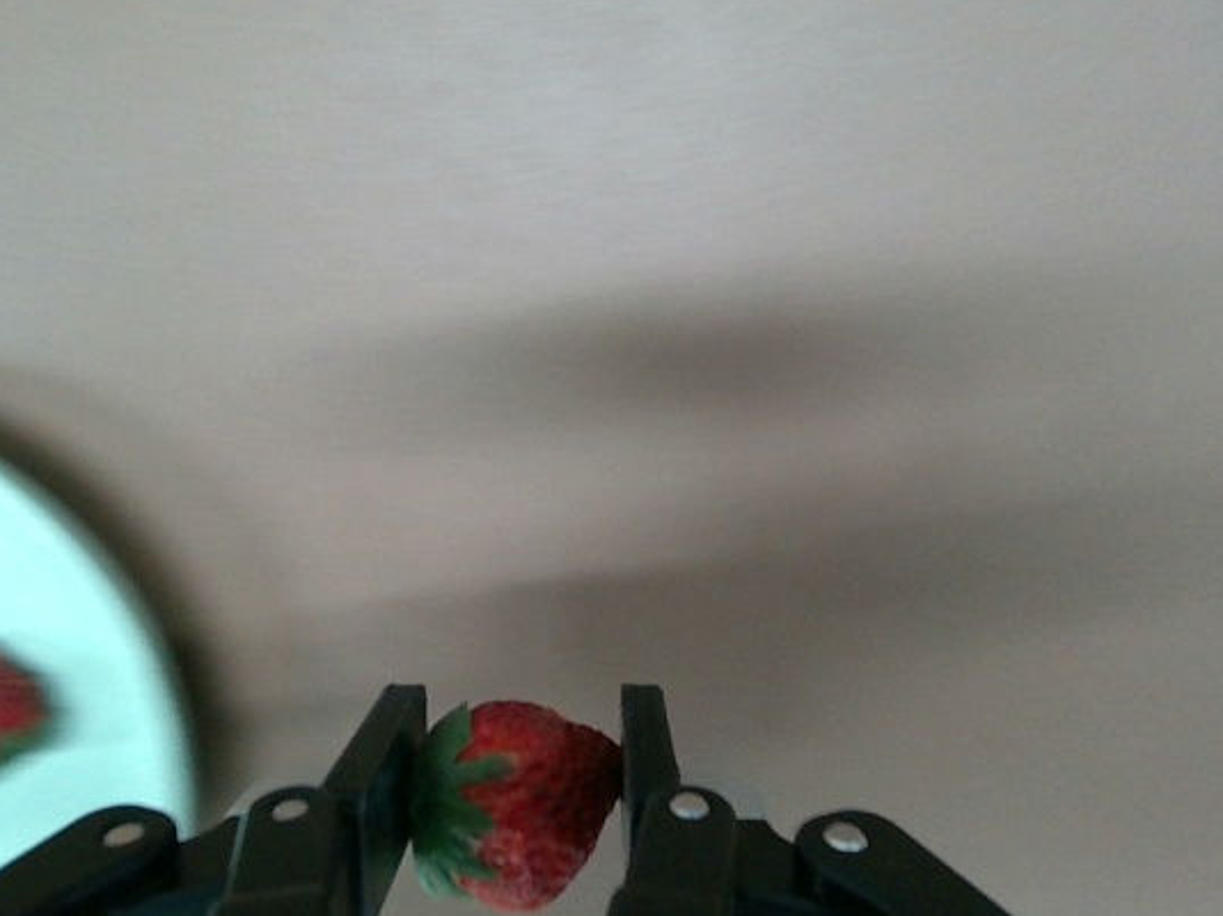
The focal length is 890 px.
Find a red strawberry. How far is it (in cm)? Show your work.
Pixel: (516, 784)
Endpoints: (414, 781), (601, 827)
Apparent size = sqrt((601 - 414)**2 + (827 - 781)**2) = 193 px
Actual size ~ 3.1 cm
Distance from the camera = focal length * actual size / apparent size = 890 * 3.1 / 193 = 14.3 cm
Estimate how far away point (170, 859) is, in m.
0.108
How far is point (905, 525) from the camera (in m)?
0.219
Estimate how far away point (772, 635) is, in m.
0.228
